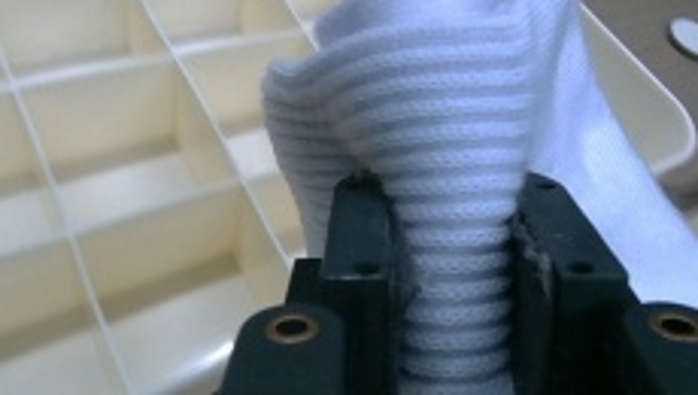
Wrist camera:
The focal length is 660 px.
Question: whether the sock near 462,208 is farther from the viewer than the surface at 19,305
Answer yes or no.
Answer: no

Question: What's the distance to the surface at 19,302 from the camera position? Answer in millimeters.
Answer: Close to 221 mm.

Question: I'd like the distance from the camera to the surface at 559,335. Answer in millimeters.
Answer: Its depth is about 72 mm.

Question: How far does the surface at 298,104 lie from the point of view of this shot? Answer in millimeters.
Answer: Around 96 mm.

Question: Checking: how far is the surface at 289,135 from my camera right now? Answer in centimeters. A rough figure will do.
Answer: Estimated at 10 cm.

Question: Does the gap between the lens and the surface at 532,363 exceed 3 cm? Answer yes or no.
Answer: yes

